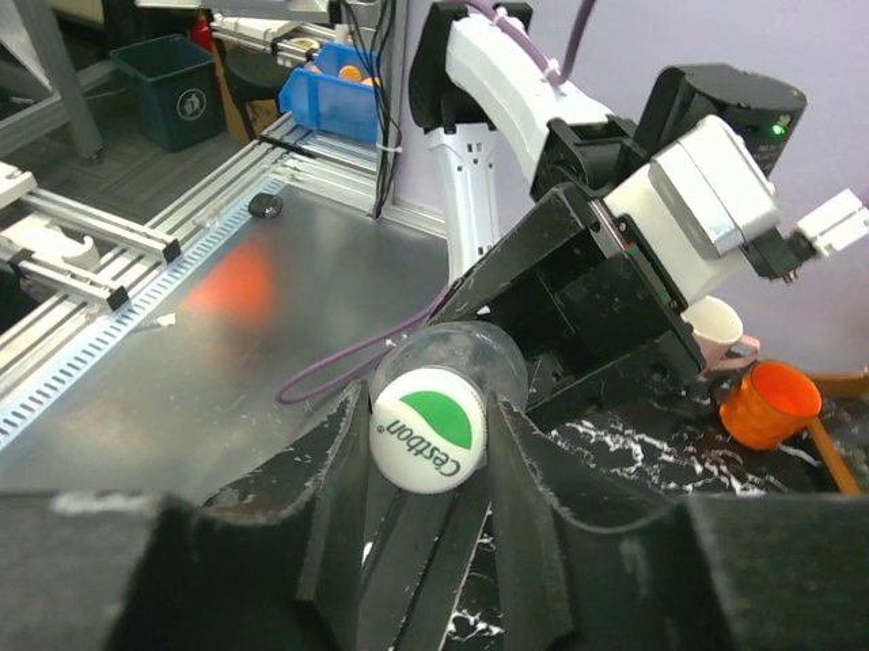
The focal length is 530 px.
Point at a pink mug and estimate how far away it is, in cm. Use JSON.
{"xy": [716, 322], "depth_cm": 68.6}
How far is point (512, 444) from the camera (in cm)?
11.5
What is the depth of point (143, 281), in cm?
74.5
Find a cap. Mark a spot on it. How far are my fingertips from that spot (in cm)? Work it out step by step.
Where the fingertips would meet: at (433, 400), depth ~ 14.9 cm
Cap: at (427, 437), depth ~ 13.7 cm
Forward = object depth - fingertip depth = 13.7 - 14.9 = -1.2 cm
Right of the fingertips ~ -0.2 cm
Down from the fingertips ~ 0.8 cm
Total distance = sqrt(forward**2 + right**2 + down**2) = sqrt((-1.2)**2 + (-0.2)**2 + 0.8**2) = 1.5 cm
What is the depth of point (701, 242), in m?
0.191
